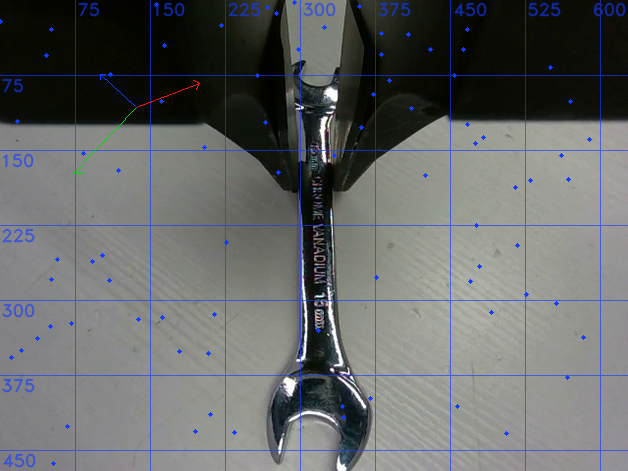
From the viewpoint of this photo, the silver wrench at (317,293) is 13.0 centimetres away.
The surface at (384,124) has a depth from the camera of 8.3 centimetres.
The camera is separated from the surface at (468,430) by 11.7 centimetres.
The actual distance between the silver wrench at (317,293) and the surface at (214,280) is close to 3.6 centimetres.
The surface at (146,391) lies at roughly 12.0 centimetres from the camera.
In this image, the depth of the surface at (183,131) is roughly 15.8 centimetres.
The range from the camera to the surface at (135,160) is 15.3 centimetres.
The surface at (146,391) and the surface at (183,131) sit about 9.9 centimetres from each other.
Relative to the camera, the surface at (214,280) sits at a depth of 13.4 centimetres.
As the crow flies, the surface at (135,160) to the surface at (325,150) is 7.5 centimetres.
